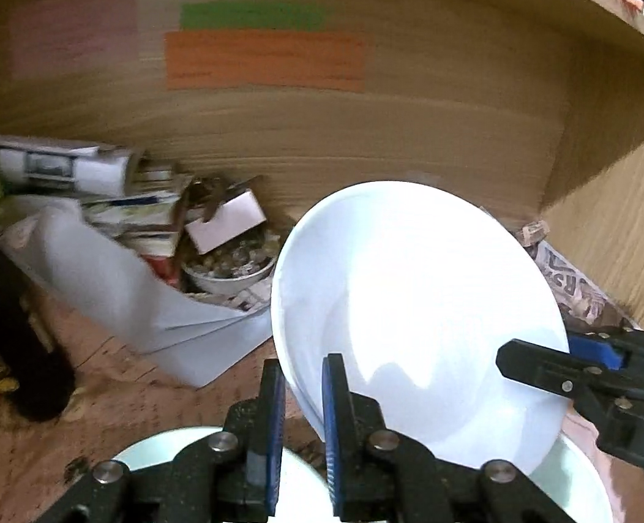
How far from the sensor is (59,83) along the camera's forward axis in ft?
0.94

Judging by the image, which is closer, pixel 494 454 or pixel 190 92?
pixel 494 454

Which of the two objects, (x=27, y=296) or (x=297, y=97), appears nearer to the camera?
(x=27, y=296)

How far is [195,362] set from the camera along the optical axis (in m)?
0.30

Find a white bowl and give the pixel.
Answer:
(576, 501)

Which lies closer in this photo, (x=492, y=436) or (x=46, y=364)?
(x=492, y=436)

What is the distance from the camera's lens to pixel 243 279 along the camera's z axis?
0.35 metres

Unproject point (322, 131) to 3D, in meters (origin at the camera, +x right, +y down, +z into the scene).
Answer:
(0.001, -0.143, 0.397)

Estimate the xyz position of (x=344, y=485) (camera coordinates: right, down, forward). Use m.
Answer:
(0.005, 0.045, 0.065)

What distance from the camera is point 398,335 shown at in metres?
0.17

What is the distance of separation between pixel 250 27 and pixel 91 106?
18.3 cm

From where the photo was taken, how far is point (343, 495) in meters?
0.06

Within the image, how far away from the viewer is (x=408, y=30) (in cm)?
34.3

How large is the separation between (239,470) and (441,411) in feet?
0.38

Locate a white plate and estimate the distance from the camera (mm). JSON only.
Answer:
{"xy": [420, 317], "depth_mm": 180}

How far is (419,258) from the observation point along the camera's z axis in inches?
7.52

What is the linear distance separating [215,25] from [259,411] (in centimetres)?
35.5

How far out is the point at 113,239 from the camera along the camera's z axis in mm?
279

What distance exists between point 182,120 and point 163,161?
4.8cm
